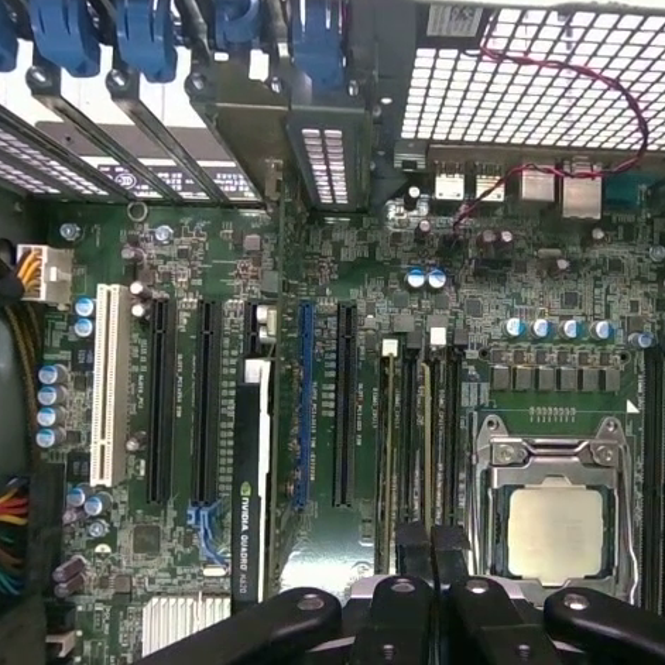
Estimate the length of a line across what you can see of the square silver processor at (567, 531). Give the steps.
Real size ~ 4.4 cm
Edges: (507, 531), (603, 531)
Size in the image = 603 - 507 = 96 px
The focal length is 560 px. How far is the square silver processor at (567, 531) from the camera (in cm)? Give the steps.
Depth = focal length * real size / size in the image = 560 * 4.4 / 96 = 25.7 cm
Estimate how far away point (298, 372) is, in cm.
22.5
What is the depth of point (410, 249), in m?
0.258
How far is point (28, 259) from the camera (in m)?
0.222
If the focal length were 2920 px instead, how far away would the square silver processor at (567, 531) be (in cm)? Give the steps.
Depth = focal length * real size / size in the image = 2920 * 4.4 / 96 = 133.8 cm
